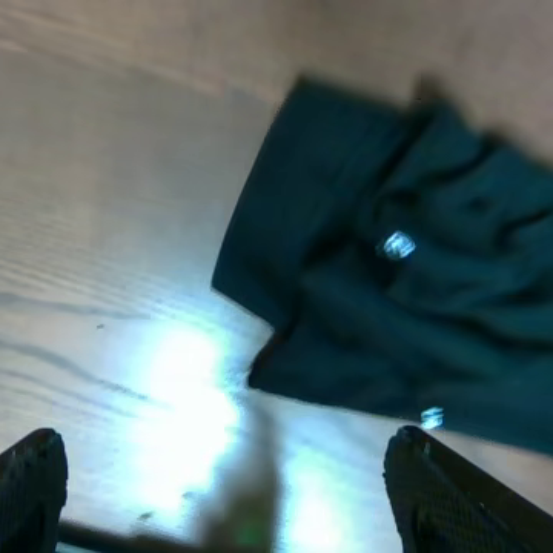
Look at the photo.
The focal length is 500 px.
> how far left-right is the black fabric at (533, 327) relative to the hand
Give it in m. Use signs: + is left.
-0.229
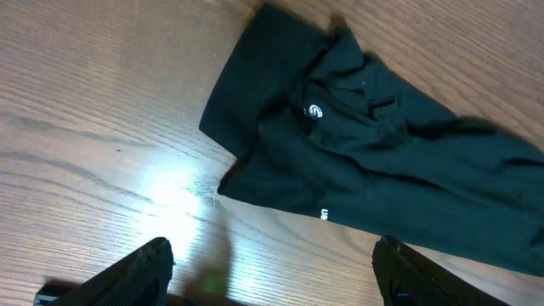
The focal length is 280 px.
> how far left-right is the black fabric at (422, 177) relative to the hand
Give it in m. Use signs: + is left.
-0.214
